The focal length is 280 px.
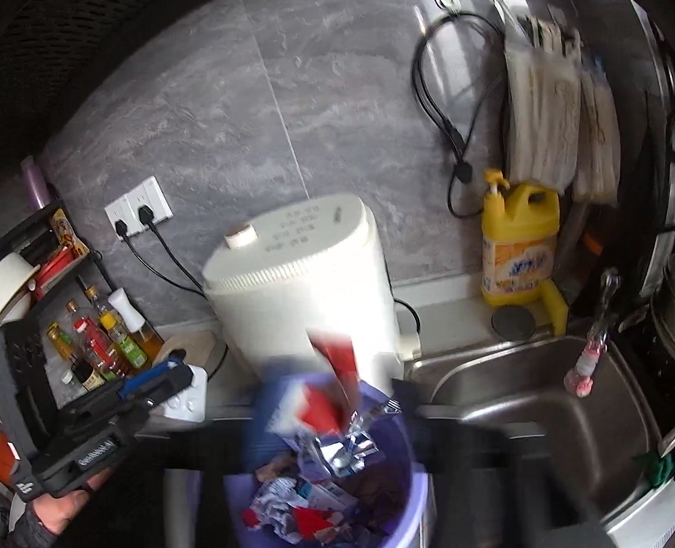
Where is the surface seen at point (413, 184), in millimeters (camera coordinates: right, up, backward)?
(118, 140, -409)

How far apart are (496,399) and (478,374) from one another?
4.21 inches

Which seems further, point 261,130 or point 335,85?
point 261,130

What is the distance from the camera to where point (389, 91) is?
1.097ft

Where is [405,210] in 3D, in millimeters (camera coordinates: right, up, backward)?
(110, 103, -433)

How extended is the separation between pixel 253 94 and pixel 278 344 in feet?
1.16

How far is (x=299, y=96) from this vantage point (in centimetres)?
34.5

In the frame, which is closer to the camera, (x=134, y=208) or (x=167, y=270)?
(x=134, y=208)

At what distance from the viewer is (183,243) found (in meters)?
0.48

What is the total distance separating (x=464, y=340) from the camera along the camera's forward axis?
41.3 cm

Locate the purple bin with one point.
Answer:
(392, 544)

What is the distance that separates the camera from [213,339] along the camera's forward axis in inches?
22.27

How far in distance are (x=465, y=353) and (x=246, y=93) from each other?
1.714ft

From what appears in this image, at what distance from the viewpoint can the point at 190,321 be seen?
1.954 feet

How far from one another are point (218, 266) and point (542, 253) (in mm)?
468

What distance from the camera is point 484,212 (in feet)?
1.23

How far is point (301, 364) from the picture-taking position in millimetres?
290
